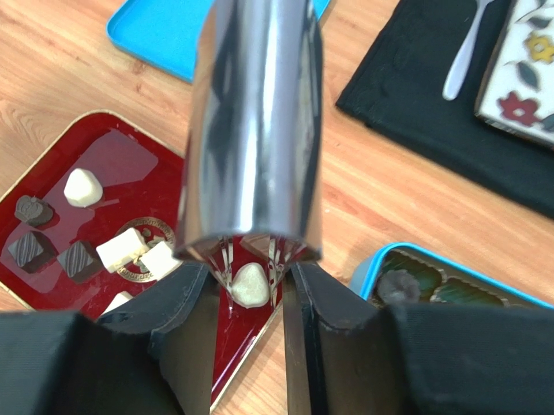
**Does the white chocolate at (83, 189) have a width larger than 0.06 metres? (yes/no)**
No

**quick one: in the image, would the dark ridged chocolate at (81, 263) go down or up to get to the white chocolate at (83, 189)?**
Up

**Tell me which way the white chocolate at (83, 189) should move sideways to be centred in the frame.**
Right

